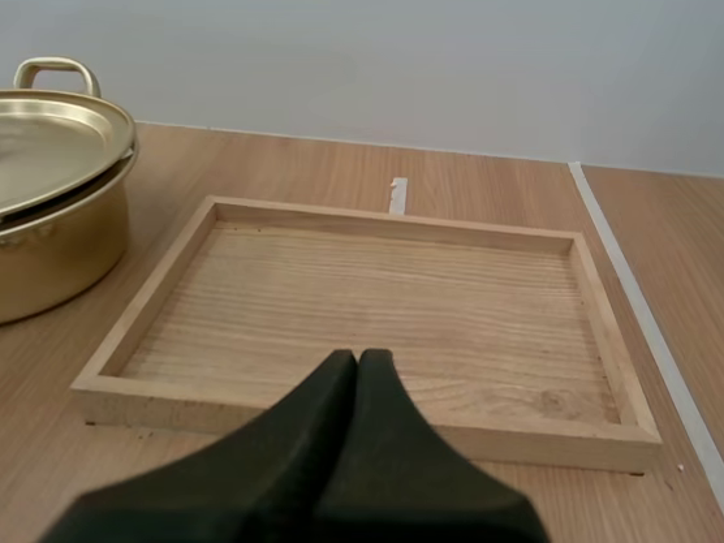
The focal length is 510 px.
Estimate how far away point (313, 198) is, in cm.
39.8
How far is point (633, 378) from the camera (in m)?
0.248
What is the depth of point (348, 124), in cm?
47.1
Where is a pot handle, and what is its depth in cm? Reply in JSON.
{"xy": [27, 70], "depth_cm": 33.9}
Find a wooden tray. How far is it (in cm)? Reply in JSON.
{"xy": [494, 315], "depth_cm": 29.8}
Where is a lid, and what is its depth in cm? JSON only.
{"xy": [59, 138], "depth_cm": 29.1}
